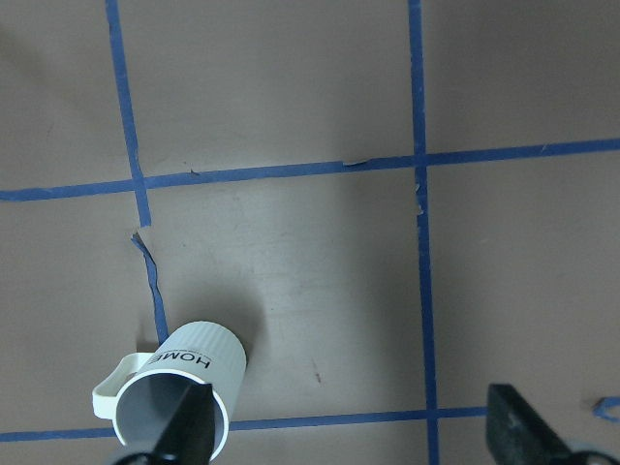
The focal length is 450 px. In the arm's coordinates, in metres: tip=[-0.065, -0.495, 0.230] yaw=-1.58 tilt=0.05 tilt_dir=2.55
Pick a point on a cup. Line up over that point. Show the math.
Cup: pixel (140, 392)
Going straight down, the gripper lands at: (336, 257)
Gap right in the image ≈ -0.153 m
Gap up in the image ≈ -0.090 m
Image right, in the arm's axes = (cos(yaw), sin(yaw)) = (cos(-1.58), sin(-1.58)) = (-0.009, -1.000)
Image up, in the arm's axes = (-sin(yaw), cos(yaw)) = (1.000, -0.009)
Move = gap right · image right + gap up · image up = -0.153 · (-0.009, -1.000) + (-0.090) · (1.000, -0.009) = (-0.089, 0.154) m
New position = tip + move = (-0.065, -0.495) + (-0.089, 0.154) = (-0.154, -0.341) m
Distance to move = √((-0.089)² + 0.154²) = 0.178 m
Already lined up (within 0.02 m)? 0.178 ≥ 0.02, so no
